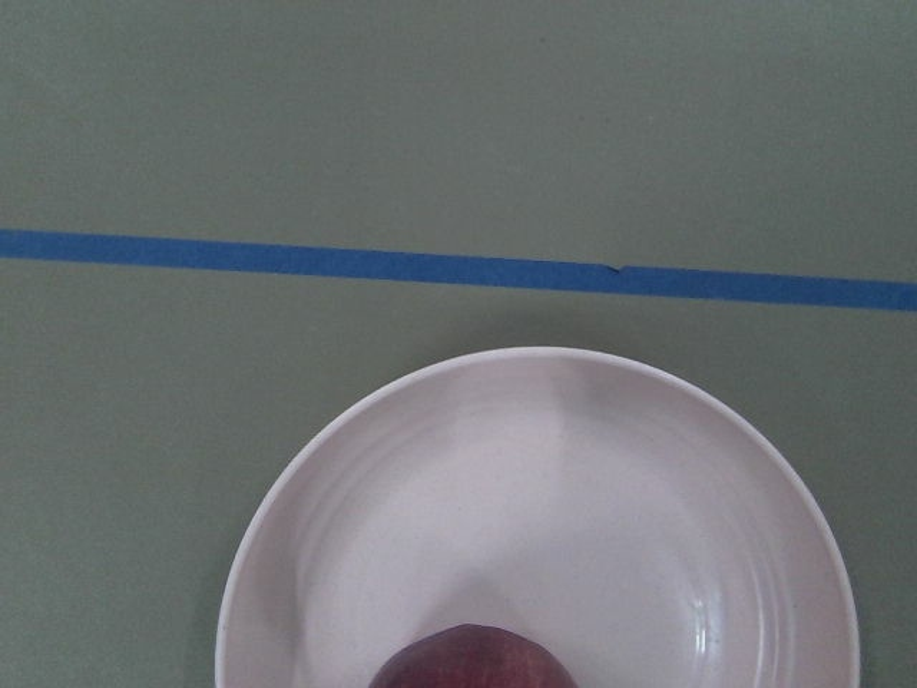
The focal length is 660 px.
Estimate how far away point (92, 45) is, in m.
0.232
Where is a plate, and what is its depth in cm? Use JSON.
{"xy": [573, 489], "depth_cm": 23.0}
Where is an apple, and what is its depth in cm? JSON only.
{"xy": [473, 664], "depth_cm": 20.5}
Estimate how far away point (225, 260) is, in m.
0.233
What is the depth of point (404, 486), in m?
0.228
